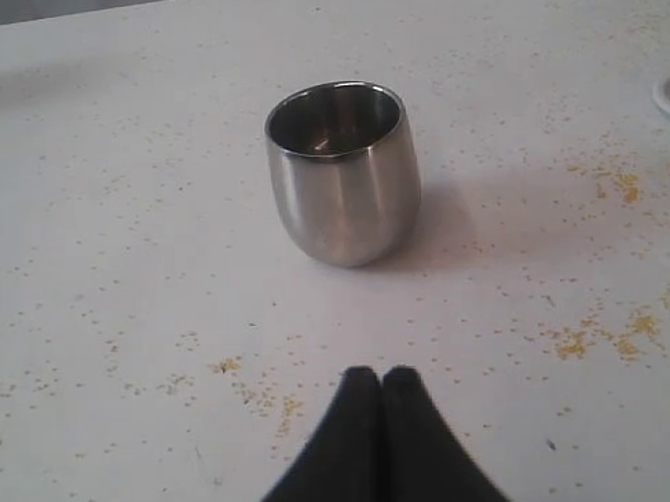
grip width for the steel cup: 7.2 cm.
